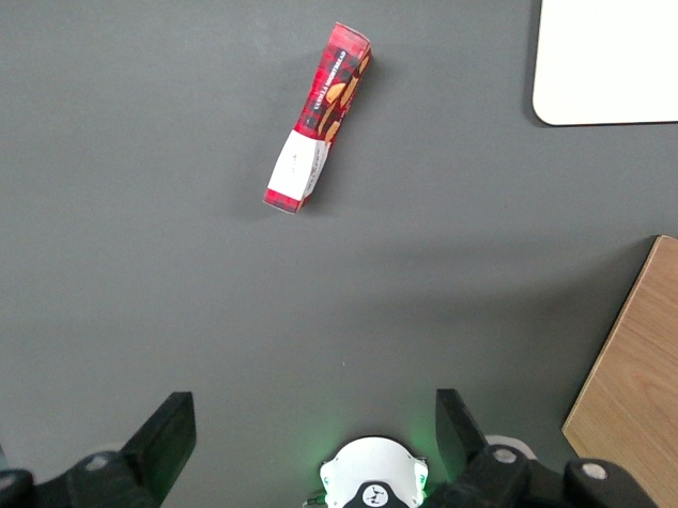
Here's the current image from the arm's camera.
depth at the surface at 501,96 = 54.2 cm.
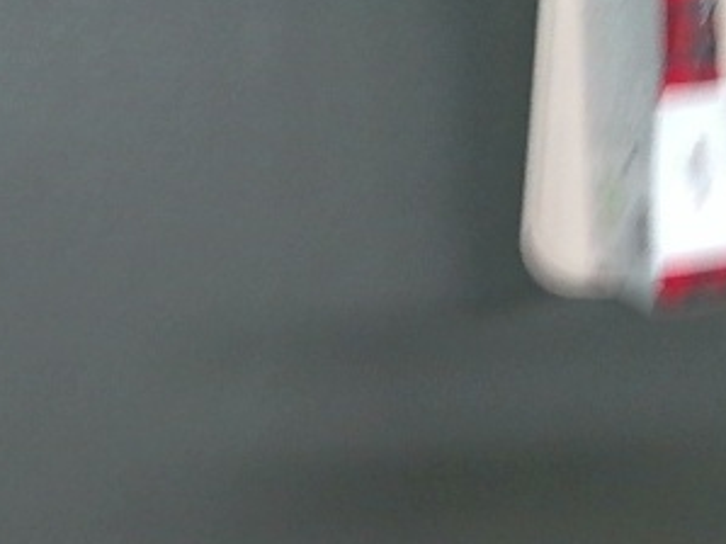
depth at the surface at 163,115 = 50.1 cm.
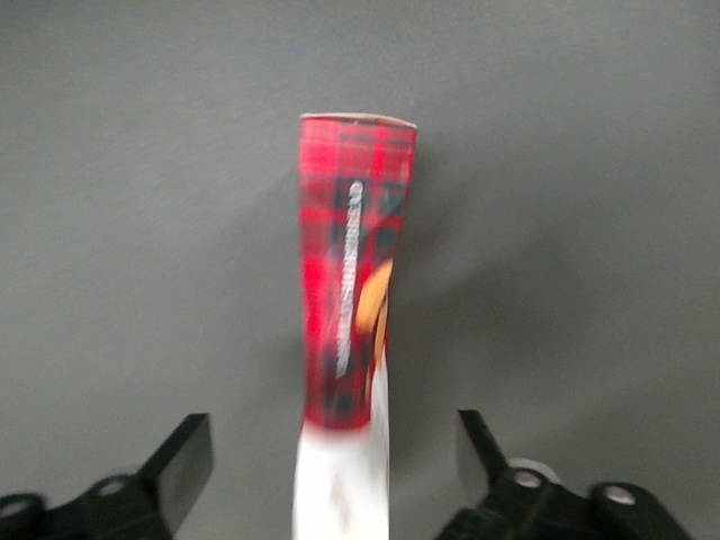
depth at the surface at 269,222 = 25.9 cm.
